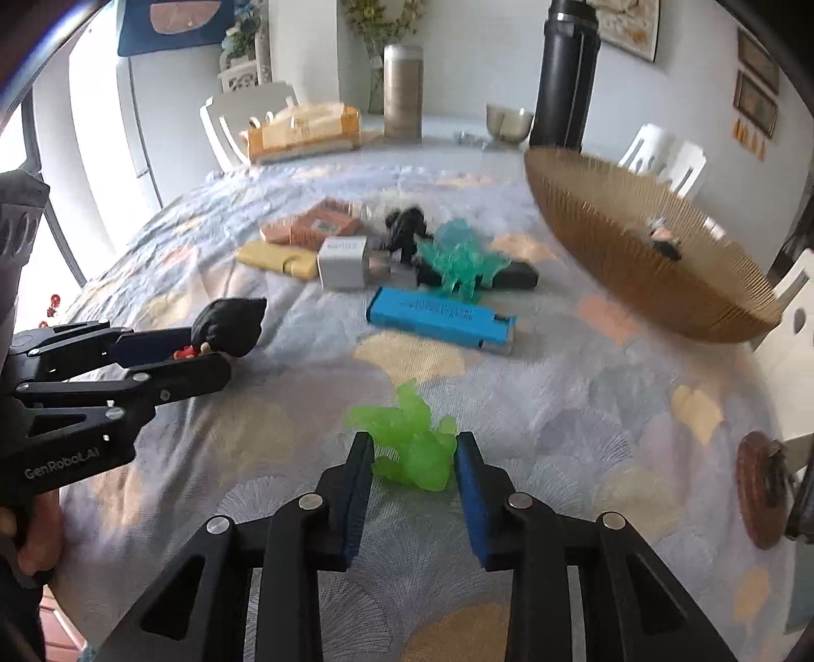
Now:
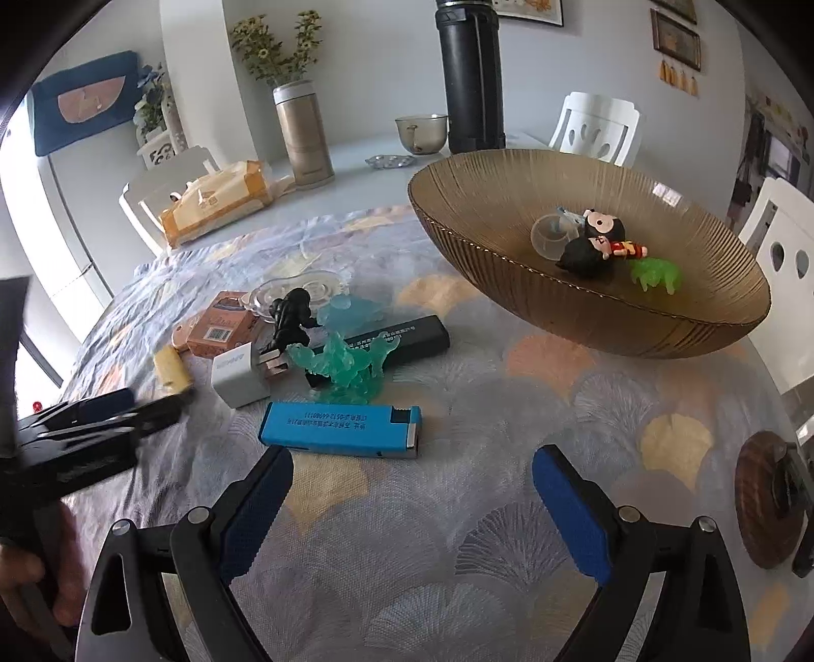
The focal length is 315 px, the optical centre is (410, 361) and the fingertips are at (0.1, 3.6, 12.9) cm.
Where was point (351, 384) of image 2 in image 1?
[465, 285]
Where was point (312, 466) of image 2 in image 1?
[414, 345]
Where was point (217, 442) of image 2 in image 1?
[311, 314]
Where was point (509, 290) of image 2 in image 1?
[604, 243]
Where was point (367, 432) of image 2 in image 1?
[473, 324]
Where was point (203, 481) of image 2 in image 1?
[290, 343]
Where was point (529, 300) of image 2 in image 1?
[616, 254]
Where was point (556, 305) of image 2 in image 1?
[635, 261]
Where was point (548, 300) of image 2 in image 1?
[630, 256]
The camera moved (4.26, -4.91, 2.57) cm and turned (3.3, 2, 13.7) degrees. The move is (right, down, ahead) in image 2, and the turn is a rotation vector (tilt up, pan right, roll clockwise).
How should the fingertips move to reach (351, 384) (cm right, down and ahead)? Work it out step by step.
Match in image 1: (465, 285)
Lens distortion: small
Without the rotation = (465, 285) rotated by (-3.3, -2, -13.7) degrees = (436, 295)
Shift in y = 295 - 384 = -89 px
Pixels from centre = 295 - 361 = -66 px
Depth = (focal length * move down - pixels from centre * move ahead) / shift = (315 * (-4.91) - (-66) * 2.57) / (-89) = (-1546.65 - (-169.62)) / (-89) = -1377.03 / (-89) = 15.5 cm
Right of the camera = (x - centre x) * depth / focal length = (351 - 410) * 15.5 / 315 = -2.9 cm
Down from the camera = (y - centre y) * depth / focal length = (384 - 361) * 15.5 / 315 = 1.1 cm
Offset = (right, down, depth) - fingertips = (-2.9, 1.1, 15.5) - (0.1, 3.6, 12.9) = (-3.0, -2.5, 2.6) cm
Would closing now pinch that exact spot? no
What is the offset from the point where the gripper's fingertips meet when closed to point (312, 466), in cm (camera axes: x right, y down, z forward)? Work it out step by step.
Match in image 1: (414, 345)
Lens distortion: too large to triangulate
Depth ≈ 14.1 cm
Right of the camera ≈ -4.7 cm
Down from the camera ≈ 5.1 cm
Offset = (right, down, depth) - fingertips = (-4.7, 5.1, 14.1) - (0.1, 3.6, 12.9) = (-4.8, 1.5, 1.2) cm
Would closing now pinch that exact spot? maybe
